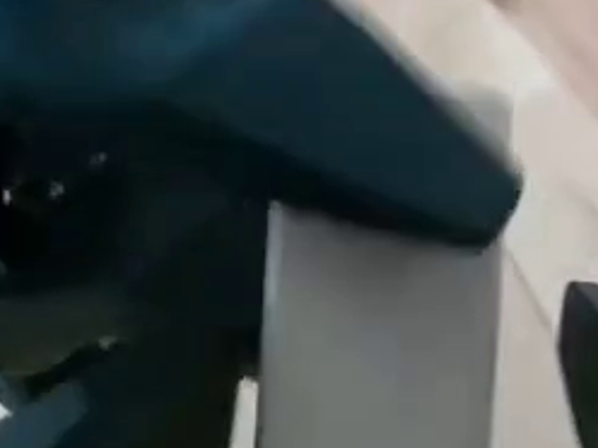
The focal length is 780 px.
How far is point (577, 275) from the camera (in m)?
0.214
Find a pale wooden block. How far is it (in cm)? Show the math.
Pixel: (382, 299)
Edges: (262, 385), (490, 400)
Apparent size = √((490 − 262)² + (400 − 385)²) = 228 px
True size ≈ 2.7 cm
Depth = focal length × true size ÷ apparent size = 780 × 2.7 ÷ 228 = 9.2 cm
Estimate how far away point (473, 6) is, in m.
0.306
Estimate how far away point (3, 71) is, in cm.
8.7
